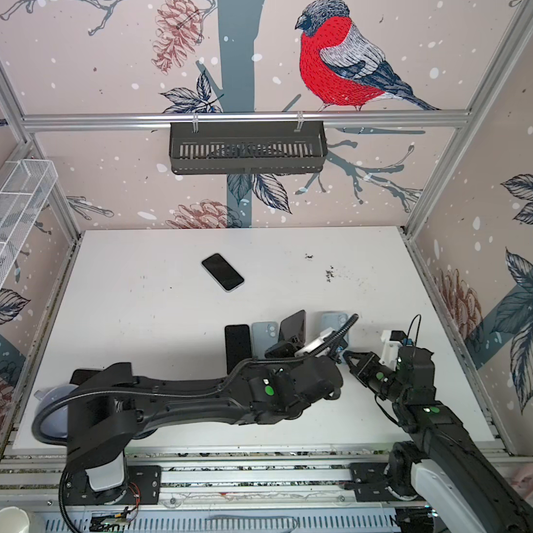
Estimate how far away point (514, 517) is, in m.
0.443
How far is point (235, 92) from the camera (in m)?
0.947
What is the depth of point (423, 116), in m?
0.965
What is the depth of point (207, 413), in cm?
49.6
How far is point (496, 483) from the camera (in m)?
0.488
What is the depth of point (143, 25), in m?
0.822
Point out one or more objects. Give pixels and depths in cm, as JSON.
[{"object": "black phone", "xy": [227, 276], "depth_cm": 114.7}]
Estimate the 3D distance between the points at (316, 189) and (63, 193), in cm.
84.4
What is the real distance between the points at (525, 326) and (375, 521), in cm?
53.3
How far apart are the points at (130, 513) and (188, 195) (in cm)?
88.2
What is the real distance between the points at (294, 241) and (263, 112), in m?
0.454
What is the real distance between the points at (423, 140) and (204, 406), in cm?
98.5
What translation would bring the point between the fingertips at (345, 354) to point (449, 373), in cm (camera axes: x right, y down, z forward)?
29.2, 6.4, 5.0
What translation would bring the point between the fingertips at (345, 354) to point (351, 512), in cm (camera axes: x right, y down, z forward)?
-4.2, 27.7, -16.1
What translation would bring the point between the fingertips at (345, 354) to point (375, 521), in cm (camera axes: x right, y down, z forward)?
0.3, 28.9, -17.1
